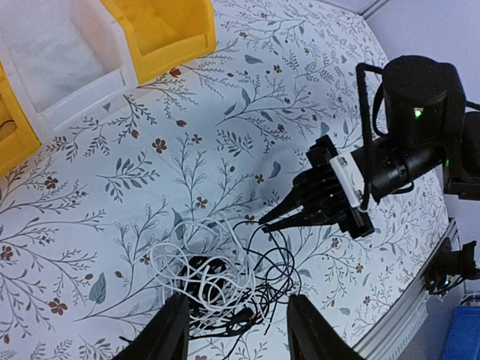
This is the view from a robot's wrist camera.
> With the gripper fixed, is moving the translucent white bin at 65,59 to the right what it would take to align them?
yes
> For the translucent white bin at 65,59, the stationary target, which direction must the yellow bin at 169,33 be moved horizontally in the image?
left
